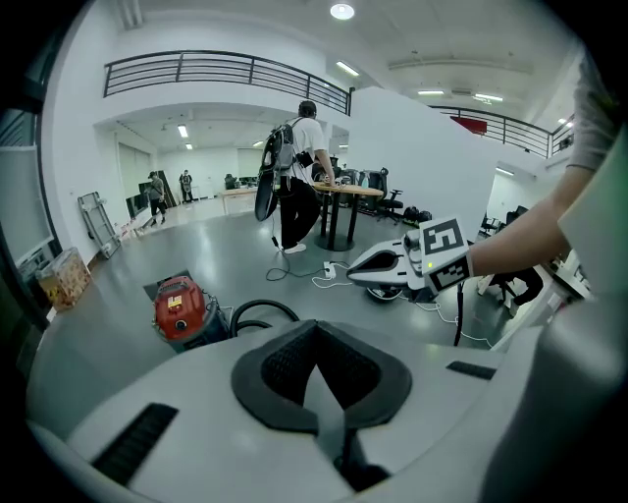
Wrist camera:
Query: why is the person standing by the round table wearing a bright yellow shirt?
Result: the shirt is white, not yellow
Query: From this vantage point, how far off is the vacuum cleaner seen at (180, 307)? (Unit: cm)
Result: 45.3
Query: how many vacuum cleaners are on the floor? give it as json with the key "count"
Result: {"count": 1}
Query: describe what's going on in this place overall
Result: it's a big white indoor space with a smooth grey floor, a railed upper level and ceiling lights. someone with a backpack stands near a round wooden table, and a few other people are further back. an arm on the right reaches in with a gripper device that has black and white markers on it.
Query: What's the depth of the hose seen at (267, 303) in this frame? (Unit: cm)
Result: 92.3
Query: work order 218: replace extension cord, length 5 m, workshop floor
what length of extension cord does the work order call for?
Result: the work order calls for a 5 m extension cord.
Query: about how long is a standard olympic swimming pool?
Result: an olympic swimming pool is 50 metres long.
